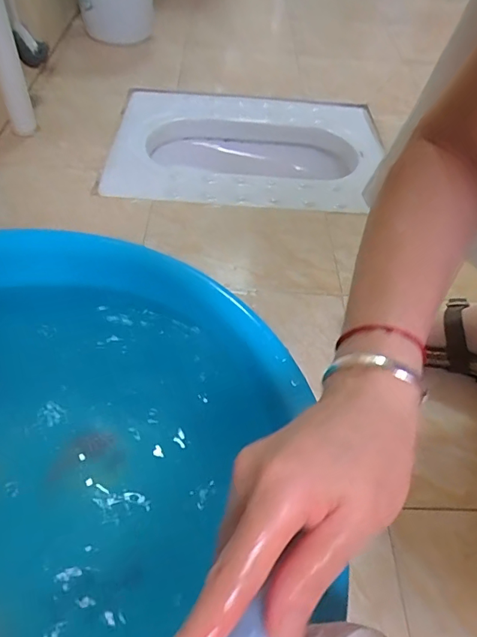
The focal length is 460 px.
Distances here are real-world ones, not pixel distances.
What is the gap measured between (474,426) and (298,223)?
1.371 ft

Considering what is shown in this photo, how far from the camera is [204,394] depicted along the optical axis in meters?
0.420

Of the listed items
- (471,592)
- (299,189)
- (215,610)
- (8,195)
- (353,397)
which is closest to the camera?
(215,610)

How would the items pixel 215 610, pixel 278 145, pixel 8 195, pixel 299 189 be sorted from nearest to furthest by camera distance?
pixel 215 610 → pixel 8 195 → pixel 299 189 → pixel 278 145

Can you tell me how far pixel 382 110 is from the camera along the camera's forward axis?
1.078 m

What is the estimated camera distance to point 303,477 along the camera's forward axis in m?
0.189

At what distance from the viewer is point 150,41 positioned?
3.625 ft

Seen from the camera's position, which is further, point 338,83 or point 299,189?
point 338,83

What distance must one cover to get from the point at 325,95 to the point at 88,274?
0.897 metres

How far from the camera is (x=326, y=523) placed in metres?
0.190

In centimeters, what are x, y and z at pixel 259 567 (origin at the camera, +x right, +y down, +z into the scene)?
(0.8, 9.8, 18.1)

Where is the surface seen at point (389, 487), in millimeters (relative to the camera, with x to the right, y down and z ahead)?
(66, 74, 200)

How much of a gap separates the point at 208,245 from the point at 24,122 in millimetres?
447

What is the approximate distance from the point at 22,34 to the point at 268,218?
58.6cm

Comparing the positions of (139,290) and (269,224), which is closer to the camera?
(139,290)

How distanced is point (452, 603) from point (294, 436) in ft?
1.091

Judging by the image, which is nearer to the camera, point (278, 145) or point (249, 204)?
point (249, 204)

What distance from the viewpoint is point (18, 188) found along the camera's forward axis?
0.757 meters

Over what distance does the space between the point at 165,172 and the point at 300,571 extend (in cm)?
90.1

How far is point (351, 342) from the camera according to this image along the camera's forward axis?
260 millimetres

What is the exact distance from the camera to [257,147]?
3.406 ft

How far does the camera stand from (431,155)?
310 mm

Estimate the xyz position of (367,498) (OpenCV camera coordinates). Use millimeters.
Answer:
(55, 76, 194)
